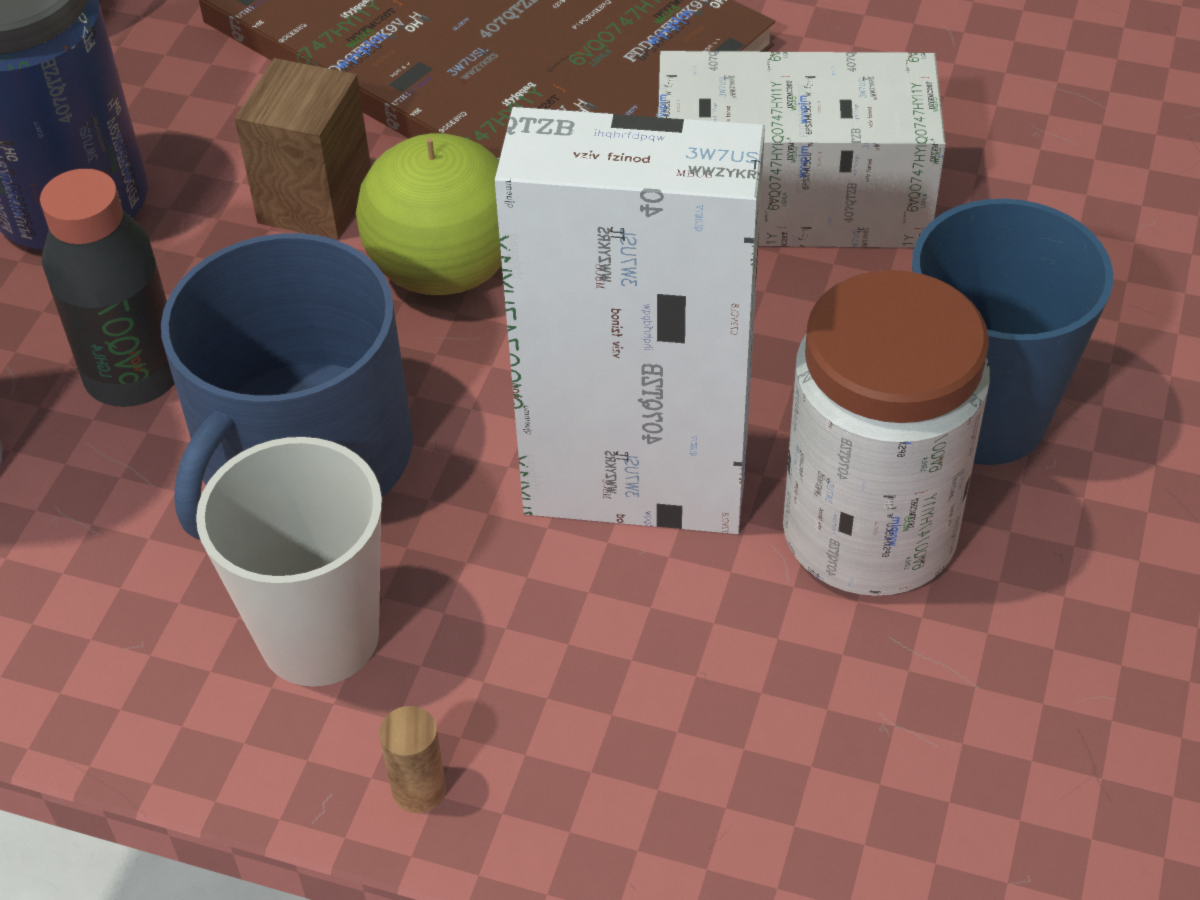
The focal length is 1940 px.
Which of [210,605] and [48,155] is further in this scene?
[48,155]

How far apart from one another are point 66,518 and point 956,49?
497 mm

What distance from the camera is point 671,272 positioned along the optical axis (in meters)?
0.677

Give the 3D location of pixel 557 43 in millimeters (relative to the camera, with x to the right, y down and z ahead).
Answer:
(-21, -203, 967)

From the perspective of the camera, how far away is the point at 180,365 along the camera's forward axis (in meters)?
0.746

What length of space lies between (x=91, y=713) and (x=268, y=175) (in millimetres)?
271

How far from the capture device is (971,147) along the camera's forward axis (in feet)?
3.064

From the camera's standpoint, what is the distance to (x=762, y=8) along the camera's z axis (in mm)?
1006

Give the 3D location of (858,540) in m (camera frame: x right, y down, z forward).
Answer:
(0.098, 0.034, 0.735)

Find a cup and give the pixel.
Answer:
(1021, 293)

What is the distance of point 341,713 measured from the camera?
0.739 m

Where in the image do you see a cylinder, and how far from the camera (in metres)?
[413,759], 0.681 metres

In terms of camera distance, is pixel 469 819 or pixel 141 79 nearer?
pixel 469 819

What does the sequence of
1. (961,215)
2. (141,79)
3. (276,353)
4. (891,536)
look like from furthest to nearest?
(141,79) > (276,353) > (961,215) > (891,536)

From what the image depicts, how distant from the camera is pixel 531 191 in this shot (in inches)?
25.82

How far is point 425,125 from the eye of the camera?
3.054 ft

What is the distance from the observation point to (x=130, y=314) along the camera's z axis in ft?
2.629

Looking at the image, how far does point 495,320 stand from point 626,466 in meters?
0.136

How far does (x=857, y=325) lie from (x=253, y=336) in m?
0.273
